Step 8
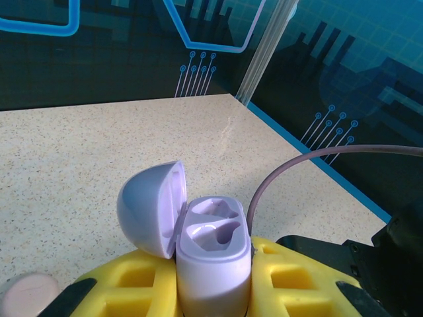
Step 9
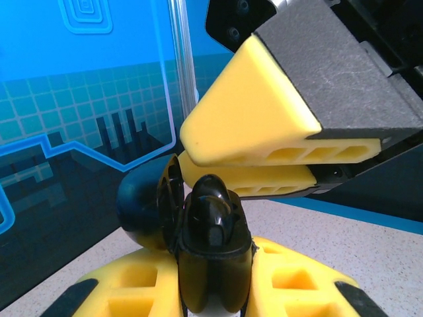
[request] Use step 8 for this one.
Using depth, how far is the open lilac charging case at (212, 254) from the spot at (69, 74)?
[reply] 21.7 inches
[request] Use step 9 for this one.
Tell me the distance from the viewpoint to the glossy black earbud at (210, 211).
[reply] 2.5 inches
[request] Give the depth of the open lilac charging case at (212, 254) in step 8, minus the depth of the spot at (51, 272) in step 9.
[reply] -19.4 inches
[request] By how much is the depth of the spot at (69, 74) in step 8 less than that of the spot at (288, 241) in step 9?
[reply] 3.1 inches
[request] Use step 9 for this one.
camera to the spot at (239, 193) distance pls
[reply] 4.5 inches
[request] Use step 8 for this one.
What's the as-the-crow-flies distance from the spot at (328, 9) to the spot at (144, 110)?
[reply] 21.3 inches
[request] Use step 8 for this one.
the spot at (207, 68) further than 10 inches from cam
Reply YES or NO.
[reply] YES
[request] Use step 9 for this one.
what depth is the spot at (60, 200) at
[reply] 21.9 inches
